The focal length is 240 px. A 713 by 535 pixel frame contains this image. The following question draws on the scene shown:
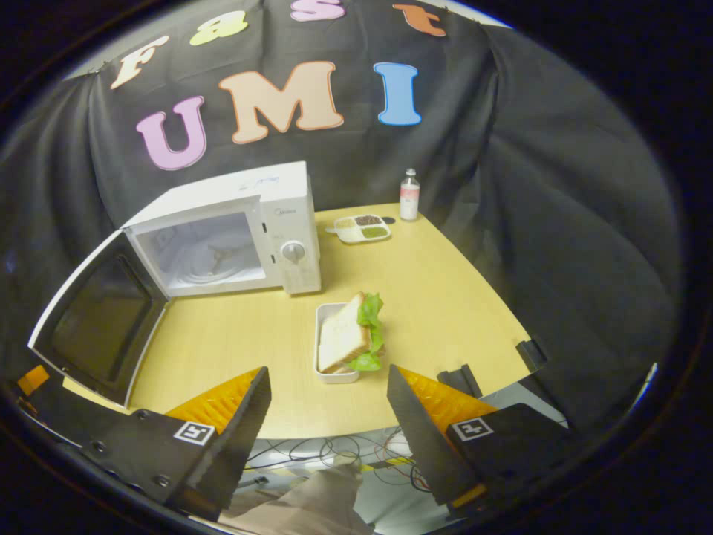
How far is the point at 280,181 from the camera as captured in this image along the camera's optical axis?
429mm

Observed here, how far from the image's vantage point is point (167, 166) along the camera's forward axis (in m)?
0.56

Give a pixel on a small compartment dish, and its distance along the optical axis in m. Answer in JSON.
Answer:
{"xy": [359, 227], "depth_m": 0.725}

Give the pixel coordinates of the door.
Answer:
(99,328)

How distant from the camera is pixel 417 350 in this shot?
0.39 metres

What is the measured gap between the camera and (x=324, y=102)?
1.864 ft

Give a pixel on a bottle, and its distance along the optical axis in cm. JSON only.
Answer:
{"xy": [410, 194], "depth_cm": 70.6}

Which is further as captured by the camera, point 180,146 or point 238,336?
point 180,146

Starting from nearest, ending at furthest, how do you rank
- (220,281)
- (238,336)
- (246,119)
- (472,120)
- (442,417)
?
1. (442,417)
2. (238,336)
3. (220,281)
4. (246,119)
5. (472,120)

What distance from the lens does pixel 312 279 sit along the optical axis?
19.20 inches

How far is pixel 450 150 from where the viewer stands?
2.508 ft

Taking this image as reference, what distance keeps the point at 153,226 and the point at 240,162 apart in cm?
43.7

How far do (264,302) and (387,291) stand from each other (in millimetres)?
271

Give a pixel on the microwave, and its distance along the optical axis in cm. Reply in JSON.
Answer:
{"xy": [237, 227], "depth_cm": 66.9}

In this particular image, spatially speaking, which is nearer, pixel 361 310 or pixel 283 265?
pixel 361 310

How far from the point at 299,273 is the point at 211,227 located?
1.335 feet

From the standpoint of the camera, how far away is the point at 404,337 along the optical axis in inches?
16.28

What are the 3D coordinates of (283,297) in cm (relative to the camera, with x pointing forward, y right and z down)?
(50.8, -16.2, 7.6)

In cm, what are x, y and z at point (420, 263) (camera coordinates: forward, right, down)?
(59.1, 16.2, -1.2)

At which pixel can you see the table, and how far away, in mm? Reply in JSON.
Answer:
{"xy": [431, 296], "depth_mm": 496}

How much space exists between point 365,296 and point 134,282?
0.50 m

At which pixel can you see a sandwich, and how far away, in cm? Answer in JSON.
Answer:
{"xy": [347, 336], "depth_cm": 32.6}

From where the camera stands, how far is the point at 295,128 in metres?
0.62
